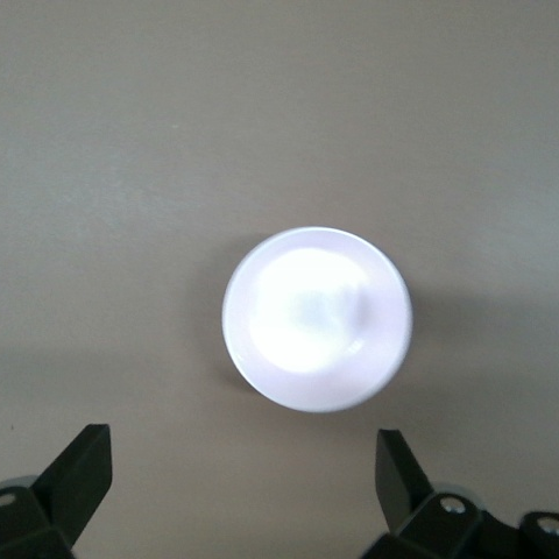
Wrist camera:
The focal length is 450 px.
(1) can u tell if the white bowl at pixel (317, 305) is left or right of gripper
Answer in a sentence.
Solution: Measured against the claw, the white bowl at pixel (317, 305) lies right.
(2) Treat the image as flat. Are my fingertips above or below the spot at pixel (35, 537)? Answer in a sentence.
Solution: The fingertips appear above the spot at pixel (35, 537) in the image.
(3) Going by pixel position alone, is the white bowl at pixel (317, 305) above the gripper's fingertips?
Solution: Yes.
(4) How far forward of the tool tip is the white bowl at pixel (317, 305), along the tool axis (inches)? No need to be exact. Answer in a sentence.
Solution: To be level with the white bowl at pixel (317, 305), the gripper must still advance 7 inches.
